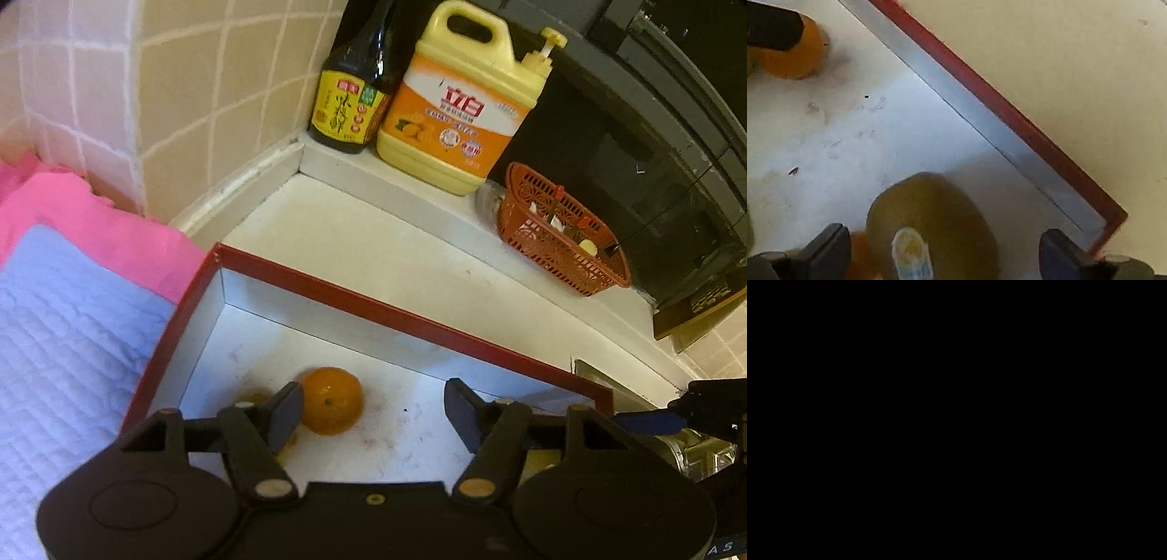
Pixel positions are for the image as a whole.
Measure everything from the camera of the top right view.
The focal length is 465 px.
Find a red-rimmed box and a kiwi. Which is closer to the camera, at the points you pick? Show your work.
Red-rimmed box: pixel (945, 52), depth ≈ 21.6 cm
Kiwi: pixel (933, 240), depth ≈ 19.1 cm
Comparison: 19.1 < 21.6
Closer to the camera: kiwi
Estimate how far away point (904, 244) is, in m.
0.19
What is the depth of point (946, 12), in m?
0.36
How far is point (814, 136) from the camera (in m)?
0.27
